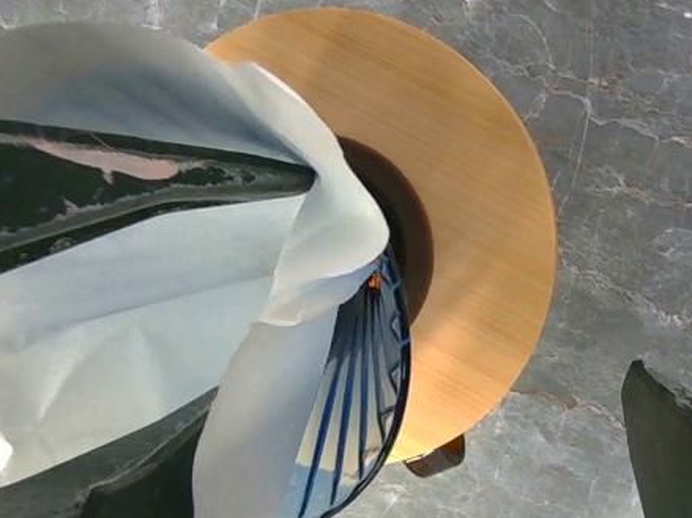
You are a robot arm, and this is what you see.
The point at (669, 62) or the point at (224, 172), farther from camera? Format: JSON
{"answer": "point at (669, 62)"}
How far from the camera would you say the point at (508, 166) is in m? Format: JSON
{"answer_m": 0.162}
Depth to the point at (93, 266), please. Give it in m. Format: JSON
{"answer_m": 0.143}
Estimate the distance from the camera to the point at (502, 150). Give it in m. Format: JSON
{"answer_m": 0.162}
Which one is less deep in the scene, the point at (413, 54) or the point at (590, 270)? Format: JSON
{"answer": "point at (413, 54)"}
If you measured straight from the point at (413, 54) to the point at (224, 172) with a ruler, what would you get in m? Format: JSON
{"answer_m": 0.071}
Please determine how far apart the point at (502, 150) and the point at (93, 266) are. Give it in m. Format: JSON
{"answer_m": 0.093}
